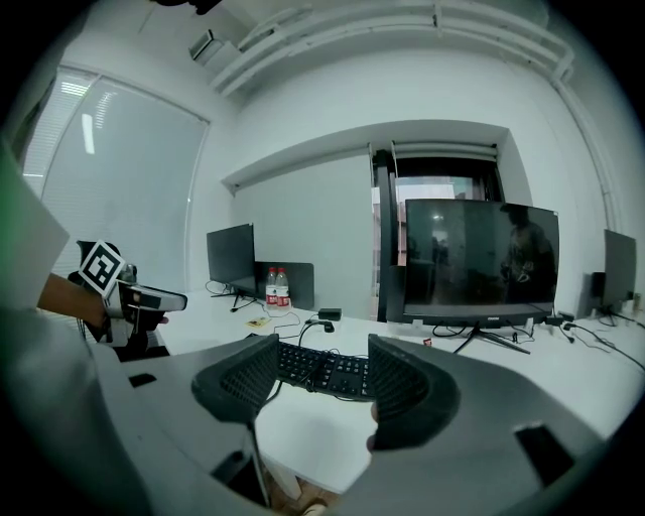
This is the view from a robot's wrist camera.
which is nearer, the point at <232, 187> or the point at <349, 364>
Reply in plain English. Measured from the camera, the closer of the point at <232, 187> and the point at <349, 364> is the point at <349, 364>.
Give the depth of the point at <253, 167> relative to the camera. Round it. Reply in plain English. The depth of the point at <253, 167> is 105 centimeters.
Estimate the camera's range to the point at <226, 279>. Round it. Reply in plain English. The range from the camera to the point at <226, 279> is 89 centimeters.
